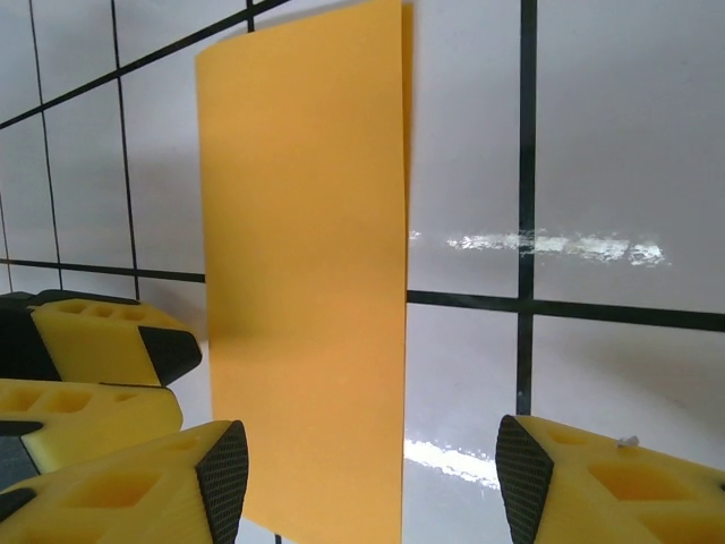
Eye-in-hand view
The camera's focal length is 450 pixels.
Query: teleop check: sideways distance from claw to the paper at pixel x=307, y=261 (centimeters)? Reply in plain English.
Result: Measured left/right from the fingertips, the paper at pixel x=307, y=261 sits 2.2 cm to the left.
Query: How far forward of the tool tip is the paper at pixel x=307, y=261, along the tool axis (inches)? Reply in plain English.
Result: The remaining forward travel before the fingers are even with the paper at pixel x=307, y=261 is 3.0 in.
